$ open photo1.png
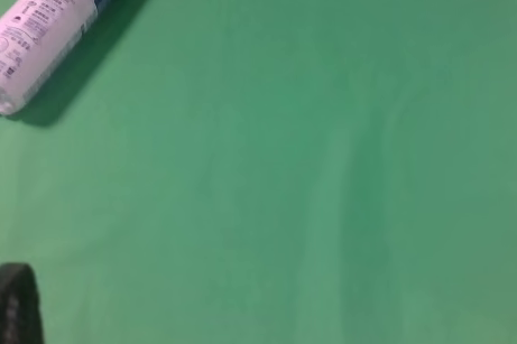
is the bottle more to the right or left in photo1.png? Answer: left
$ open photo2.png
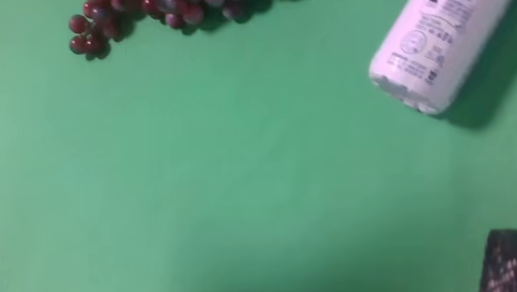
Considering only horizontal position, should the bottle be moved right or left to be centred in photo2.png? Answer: left
